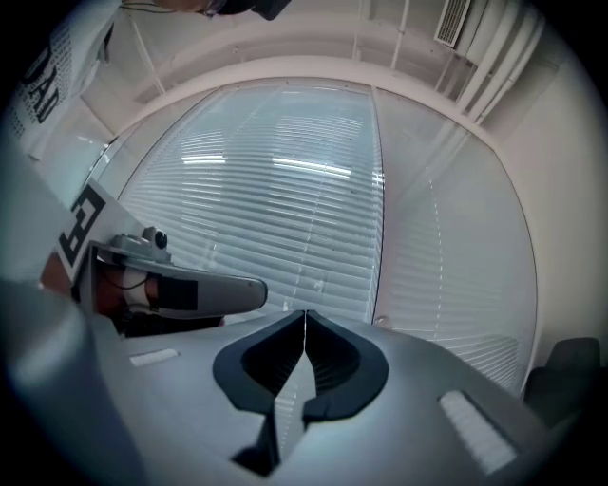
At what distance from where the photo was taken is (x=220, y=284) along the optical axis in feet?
0.293

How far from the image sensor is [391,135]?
17.21 inches

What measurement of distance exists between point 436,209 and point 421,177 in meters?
0.116

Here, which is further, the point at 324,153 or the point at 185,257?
the point at 324,153

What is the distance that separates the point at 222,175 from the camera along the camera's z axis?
37.0cm

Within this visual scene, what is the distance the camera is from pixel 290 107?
19.68 inches

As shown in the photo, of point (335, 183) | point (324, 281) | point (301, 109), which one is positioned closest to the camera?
point (324, 281)

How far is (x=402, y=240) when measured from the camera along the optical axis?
302 mm

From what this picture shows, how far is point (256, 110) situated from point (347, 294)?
2.590 ft

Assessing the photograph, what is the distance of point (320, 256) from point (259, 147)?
0.394 metres

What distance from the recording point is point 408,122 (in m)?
0.479

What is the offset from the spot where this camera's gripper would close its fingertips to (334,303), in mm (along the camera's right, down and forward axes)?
(66, 73, 161)

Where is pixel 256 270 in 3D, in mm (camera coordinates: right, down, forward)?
(-103, 63, 288)

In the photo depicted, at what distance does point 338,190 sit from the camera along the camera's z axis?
35.3 centimetres

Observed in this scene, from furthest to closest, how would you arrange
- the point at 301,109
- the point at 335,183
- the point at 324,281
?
1. the point at 301,109
2. the point at 335,183
3. the point at 324,281

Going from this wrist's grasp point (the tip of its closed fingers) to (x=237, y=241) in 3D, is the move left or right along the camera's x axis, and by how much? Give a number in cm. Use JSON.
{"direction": "left", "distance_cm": 14.8}

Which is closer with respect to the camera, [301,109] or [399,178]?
[399,178]

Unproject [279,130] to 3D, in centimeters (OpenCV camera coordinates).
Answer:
(-9.1, -39.2, 43.8)

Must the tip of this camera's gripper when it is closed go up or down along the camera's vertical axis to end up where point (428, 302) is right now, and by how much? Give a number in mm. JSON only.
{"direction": "down", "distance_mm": 91}

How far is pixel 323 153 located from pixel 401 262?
372 mm

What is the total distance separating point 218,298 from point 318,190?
0.327 metres

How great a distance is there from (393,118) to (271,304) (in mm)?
874

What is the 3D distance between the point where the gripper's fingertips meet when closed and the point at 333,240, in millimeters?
221

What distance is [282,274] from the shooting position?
287 millimetres

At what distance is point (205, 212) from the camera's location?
330mm

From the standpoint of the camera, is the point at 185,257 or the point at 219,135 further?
the point at 219,135

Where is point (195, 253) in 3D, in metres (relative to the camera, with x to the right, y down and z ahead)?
(-0.264, 0.034, 0.295)
